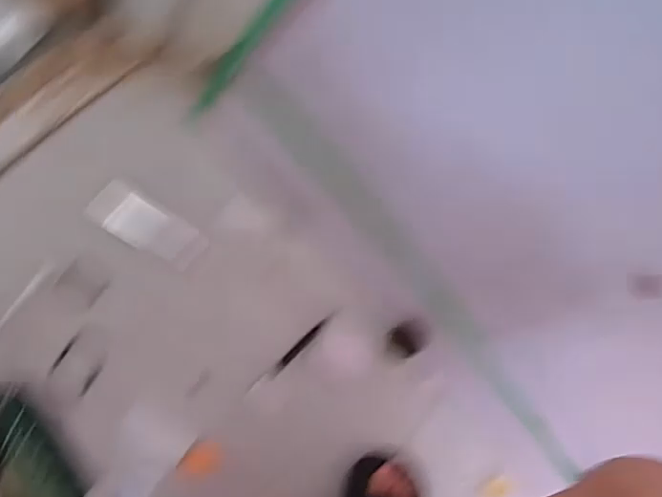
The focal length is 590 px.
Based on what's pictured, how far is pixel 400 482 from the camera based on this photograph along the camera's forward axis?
641 millimetres

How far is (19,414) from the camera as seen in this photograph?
0.48 meters

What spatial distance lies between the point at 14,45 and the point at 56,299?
0.30m

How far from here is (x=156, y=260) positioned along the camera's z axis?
1.986 ft

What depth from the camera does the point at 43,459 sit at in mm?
472

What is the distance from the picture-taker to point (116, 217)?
0.59 m

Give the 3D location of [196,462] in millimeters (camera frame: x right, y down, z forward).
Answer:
(-142, 218, 569)

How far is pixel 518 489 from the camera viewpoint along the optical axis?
0.76 m

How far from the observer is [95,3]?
0.63 meters

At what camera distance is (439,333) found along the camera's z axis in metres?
0.70

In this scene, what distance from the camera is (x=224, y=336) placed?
0.62 meters

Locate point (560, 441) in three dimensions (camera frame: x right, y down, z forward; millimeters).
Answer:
(309, 245, 710)

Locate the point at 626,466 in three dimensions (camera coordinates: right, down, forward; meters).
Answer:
(0.200, 0.136, 0.337)
